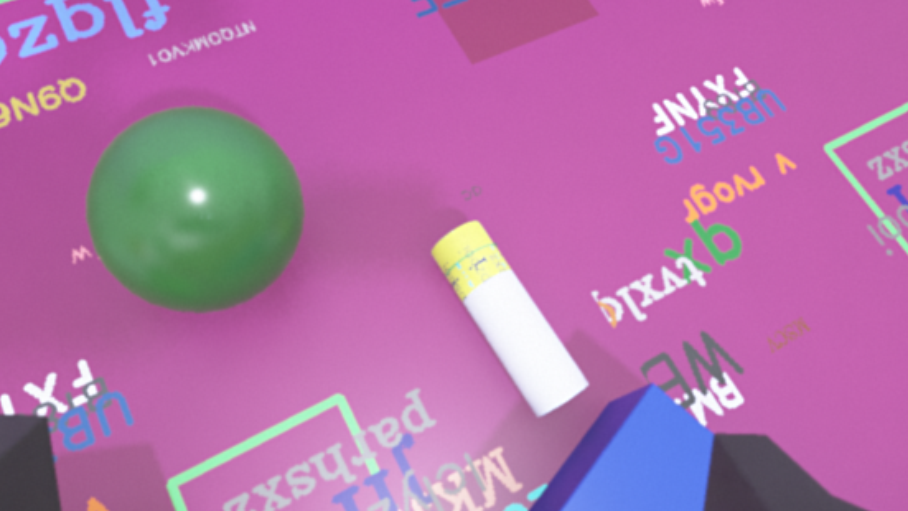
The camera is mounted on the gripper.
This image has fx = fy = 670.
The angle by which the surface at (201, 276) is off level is 62 deg.
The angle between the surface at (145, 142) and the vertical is 68 deg.
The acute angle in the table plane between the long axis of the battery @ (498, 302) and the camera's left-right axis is 57 deg.
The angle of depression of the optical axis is 68 deg.
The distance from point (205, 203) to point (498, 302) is 10.2 centimetres.
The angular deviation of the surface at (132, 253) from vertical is 39 deg.
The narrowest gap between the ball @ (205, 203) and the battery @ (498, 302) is 4.8 centimetres.
